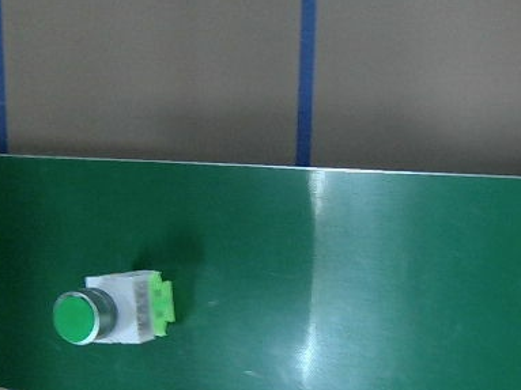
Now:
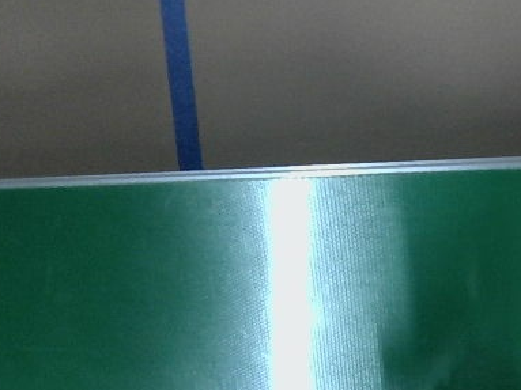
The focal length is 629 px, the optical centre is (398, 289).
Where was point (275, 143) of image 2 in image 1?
[355, 163]
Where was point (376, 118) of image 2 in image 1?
[416, 154]
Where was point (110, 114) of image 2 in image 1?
[256, 137]
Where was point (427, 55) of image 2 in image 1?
[450, 122]
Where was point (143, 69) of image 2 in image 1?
[281, 113]
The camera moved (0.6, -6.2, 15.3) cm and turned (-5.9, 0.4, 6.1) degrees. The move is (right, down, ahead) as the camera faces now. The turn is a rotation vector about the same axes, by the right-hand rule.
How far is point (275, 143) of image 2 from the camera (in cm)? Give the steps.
Same point in image 1: (355, 163)
Lens distortion: small
Corrected for the turn = (355, 163) rotated by (5.9, -0.4, -6.1) degrees = (332, 100)
Shift in x = 332 − 275 = 57 px
Pixels from centre = 332 − 398 = -66 px
Depth = (focal length × move right − pixels from centre × move ahead) ÷ shift = (629 × 0.6 − (-66) × 15.3) ÷ 57 = (377.4 − (-1009.8)) ÷ 57 = 1387.2 ÷ 57 = 24.3 cm
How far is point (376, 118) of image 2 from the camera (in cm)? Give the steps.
Same point in image 1: (416, 154)
Lens distortion: small
Corrected for the turn = (416, 154) rotated by (5.9, -0.4, -6.1) degrees = (394, 84)
Shift in y = 84 − 118 = -34 px
Pixels from centre = 84 − 289 = -205 px
Depth = (focal length × move down − pixels from centre × move ahead) ÷ shift = (629 × (-6.2) − (-205) × 15.3) ÷ (-34) = (-3899.8 − (-3136.5)) ÷ (-34) = -763.3 ÷ (-34) = 22.4 cm
